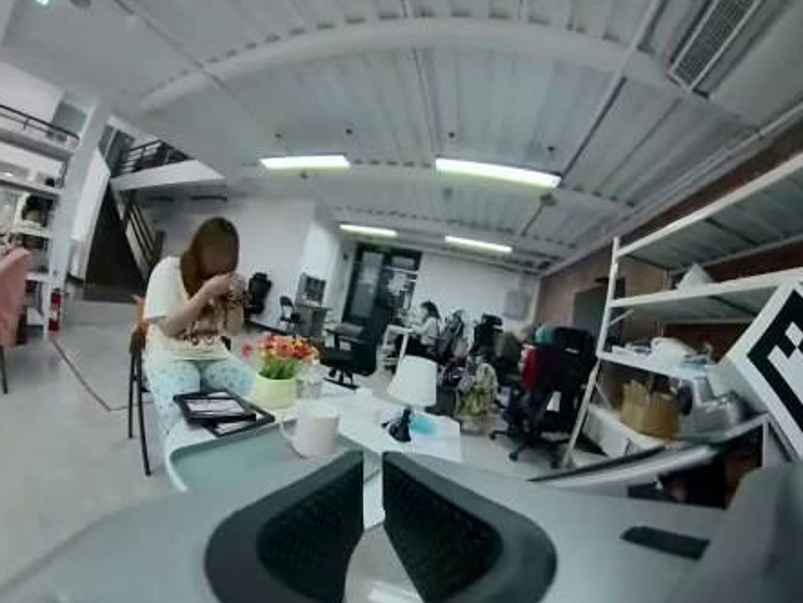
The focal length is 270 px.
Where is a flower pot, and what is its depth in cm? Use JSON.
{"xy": [269, 395], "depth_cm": 65.3}
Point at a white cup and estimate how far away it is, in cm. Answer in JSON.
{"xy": [318, 420], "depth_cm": 47.0}
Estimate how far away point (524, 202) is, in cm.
345.7
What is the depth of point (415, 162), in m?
3.208
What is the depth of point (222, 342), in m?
1.218
